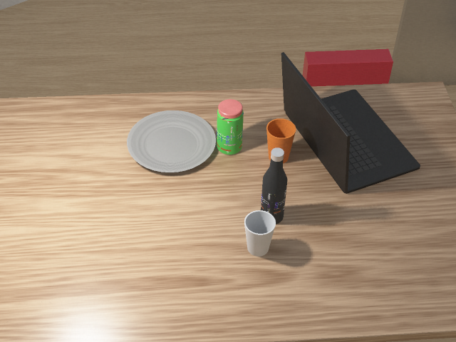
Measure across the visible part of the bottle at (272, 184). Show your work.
Actual size ≈ 5.7 cm
Endpoints: (262, 184), (285, 186)
Apparent size = √((285 − 262)² + (186 − 184)²) = 23 px
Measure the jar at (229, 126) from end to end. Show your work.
Actual size ≈ 15.7 cm
Endpoints: (229, 154), (230, 99)
Apparent size = √((230 − 229)² + (154 − 99)²) = 55 px
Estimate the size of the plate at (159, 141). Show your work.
Actual size ≈ 24.5 cm
Endpoints: (127, 141), (215, 141)
Apparent size = 215 − 127 = 88 px
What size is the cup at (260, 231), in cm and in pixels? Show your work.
Actual size ≈ 11.3 cm
Endpoints: (260, 210), (260, 256)
Apparent size = 256 − 210 = 46 px
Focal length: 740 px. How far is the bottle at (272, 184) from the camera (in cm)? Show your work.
Depth = focal length × actual size / apparent size = 740 × 5.7 / 23 = 183.4 cm
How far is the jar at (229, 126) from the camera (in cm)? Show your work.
Depth = focal length × actual size / apparent size = 740 × 15.7 / 55 = 211.2 cm
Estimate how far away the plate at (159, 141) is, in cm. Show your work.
Depth = focal length × actual size / apparent size = 740 × 24.5 / 88 = 206.0 cm
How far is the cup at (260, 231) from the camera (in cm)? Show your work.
Depth = focal length × actual size / apparent size = 740 × 11.3 / 46 = 181.8 cm
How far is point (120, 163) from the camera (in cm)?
201.9
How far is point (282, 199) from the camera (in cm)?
181.9
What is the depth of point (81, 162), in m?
2.02
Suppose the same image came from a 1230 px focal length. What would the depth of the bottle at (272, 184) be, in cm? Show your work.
Depth = focal length × actual size / apparent size = 1230 × 5.7 / 23 = 304.8 cm
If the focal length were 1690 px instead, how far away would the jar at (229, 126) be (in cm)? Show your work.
Depth = focal length × actual size / apparent size = 1690 × 15.7 / 55 = 482.4 cm
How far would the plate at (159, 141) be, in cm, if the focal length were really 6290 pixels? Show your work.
Depth = focal length × actual size / apparent size = 6290 × 24.5 / 88 = 1751.2 cm
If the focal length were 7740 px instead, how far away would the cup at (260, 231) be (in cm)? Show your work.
Depth = focal length × actual size / apparent size = 7740 × 11.3 / 46 = 1901.3 cm
